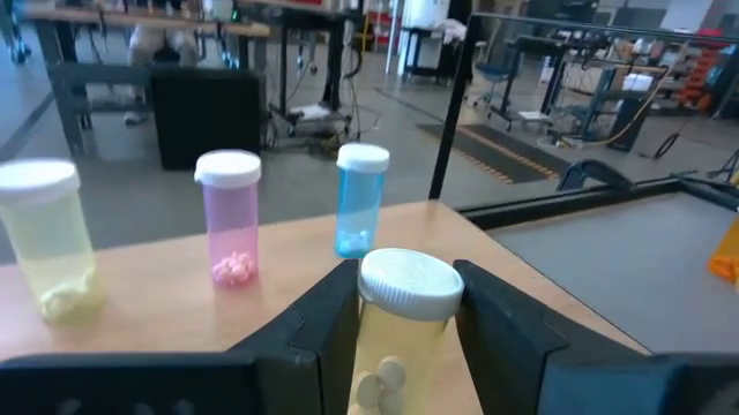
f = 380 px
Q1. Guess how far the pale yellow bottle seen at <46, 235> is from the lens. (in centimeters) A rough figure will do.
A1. approximately 14cm

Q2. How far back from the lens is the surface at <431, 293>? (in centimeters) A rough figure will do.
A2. approximately 8cm

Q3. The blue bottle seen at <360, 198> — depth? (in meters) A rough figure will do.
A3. approximately 0.20m

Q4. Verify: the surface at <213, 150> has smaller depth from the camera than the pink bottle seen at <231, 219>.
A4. no

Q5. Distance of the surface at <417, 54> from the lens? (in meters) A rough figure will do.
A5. approximately 4.63m

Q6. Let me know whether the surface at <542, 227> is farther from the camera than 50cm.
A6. no

